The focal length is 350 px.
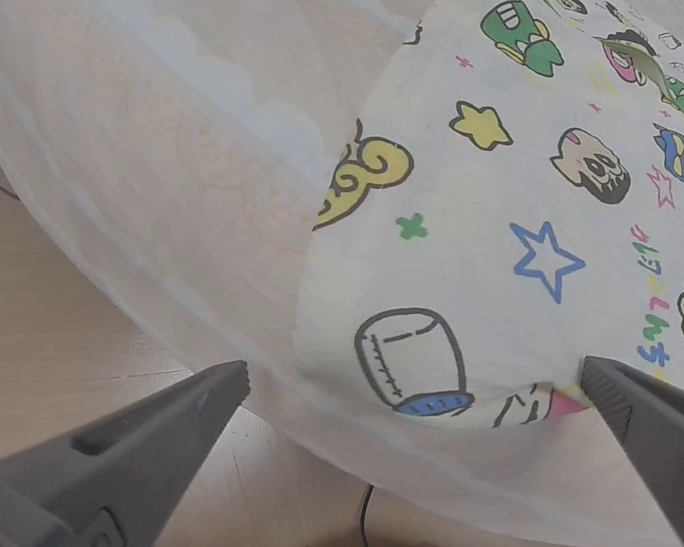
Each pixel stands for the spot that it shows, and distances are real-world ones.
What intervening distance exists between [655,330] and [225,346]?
0.154 meters

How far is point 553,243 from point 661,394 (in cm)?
5.3

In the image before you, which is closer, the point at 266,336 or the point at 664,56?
the point at 266,336

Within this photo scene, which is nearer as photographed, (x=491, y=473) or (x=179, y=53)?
(x=179, y=53)

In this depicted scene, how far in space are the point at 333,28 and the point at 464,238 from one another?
0.308ft

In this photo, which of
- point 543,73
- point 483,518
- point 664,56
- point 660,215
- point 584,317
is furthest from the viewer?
point 664,56

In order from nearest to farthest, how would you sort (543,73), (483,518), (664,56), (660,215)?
1. (660,215)
2. (543,73)
3. (483,518)
4. (664,56)

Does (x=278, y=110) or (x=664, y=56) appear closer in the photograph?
(x=278, y=110)

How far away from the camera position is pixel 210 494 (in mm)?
425

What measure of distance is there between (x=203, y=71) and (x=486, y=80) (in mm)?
104

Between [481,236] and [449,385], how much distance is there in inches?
1.61

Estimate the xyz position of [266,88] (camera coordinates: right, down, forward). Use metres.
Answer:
(-0.025, -0.056, 0.101)

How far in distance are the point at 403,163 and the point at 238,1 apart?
0.309 feet

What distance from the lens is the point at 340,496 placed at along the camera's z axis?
1.492ft

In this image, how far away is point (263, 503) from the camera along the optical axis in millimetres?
433

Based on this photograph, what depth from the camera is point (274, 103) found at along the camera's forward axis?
0.329ft

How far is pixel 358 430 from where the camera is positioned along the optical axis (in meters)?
0.140

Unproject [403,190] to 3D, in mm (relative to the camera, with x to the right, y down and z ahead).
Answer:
(17, -23, 95)

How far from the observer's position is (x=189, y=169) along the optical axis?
100mm

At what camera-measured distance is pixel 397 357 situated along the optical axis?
86 millimetres

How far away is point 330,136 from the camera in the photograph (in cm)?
9.9

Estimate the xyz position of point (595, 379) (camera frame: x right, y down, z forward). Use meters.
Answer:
(0.065, 0.032, 0.079)

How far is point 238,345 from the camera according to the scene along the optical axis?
0.438 feet
